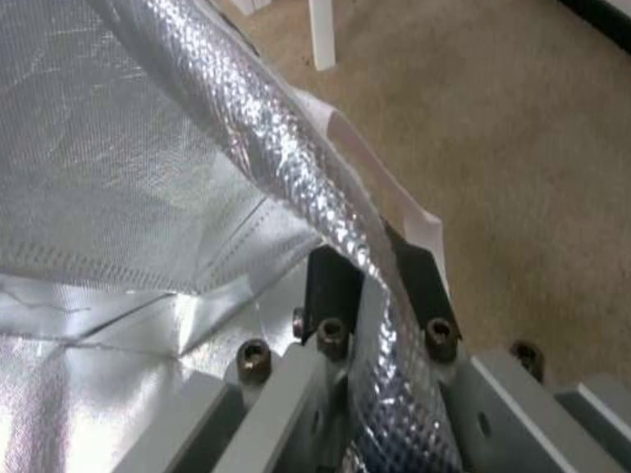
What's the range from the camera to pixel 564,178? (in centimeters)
The depth is 68.5 centimeters.
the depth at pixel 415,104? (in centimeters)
85.3 centimeters.
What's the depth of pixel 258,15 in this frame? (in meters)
It's about 1.166 meters away.
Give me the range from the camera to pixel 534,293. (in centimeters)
Pixel 534,293 sits about 58.8 centimeters away.
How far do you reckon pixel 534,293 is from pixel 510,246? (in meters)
About 0.072 meters.
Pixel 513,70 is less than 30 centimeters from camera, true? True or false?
false
